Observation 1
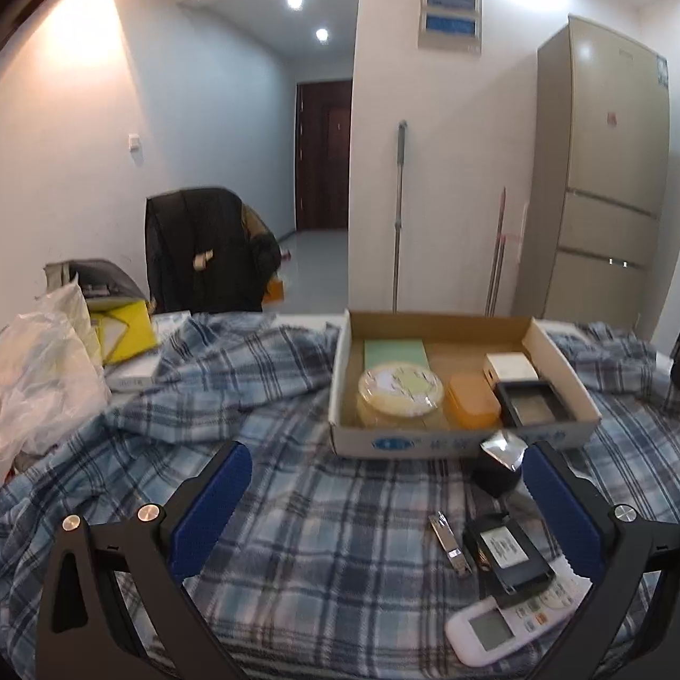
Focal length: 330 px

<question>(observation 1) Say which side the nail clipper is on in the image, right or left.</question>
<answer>right</answer>
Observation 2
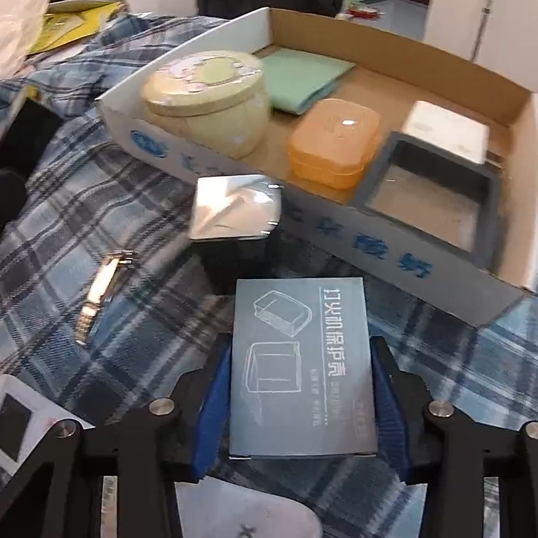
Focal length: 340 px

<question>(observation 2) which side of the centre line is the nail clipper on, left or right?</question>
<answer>left</answer>
